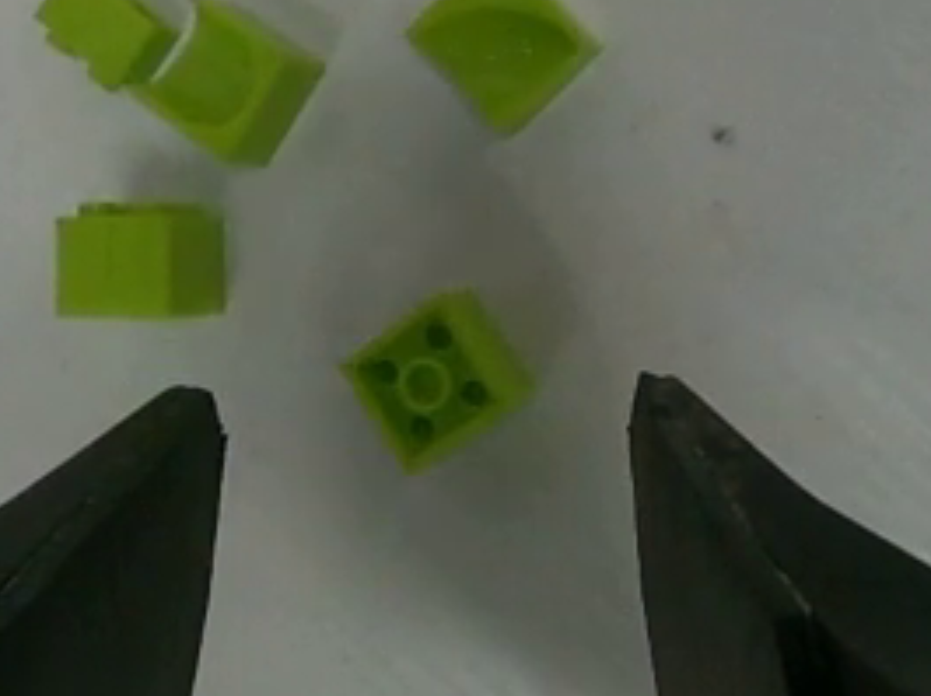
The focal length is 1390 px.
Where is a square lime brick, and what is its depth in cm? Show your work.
Location: (127, 257)
Opposite edges: (57, 260), (222, 260)
Span in pixels = 222 - 57 = 165 px
Actual span ≈ 2.1 cm
Distance = focal length × actual span / span in pixels = 1390 × 2.1 / 165 = 17.7 cm
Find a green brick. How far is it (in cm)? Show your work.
Location: (236, 85)
Opposite edges: (180, 52), (293, 123)
Span in pixels = √((293 - 180)² + (123 - 52)²) = 133 px
Actual span ≈ 1.7 cm
Distance = focal length × actual span / span in pixels = 1390 × 1.7 / 133 = 17.8 cm
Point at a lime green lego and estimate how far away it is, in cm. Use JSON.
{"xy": [491, 33], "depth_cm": 16.4}
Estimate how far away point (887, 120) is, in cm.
16.2
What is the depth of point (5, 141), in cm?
19.3
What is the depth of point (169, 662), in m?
0.121
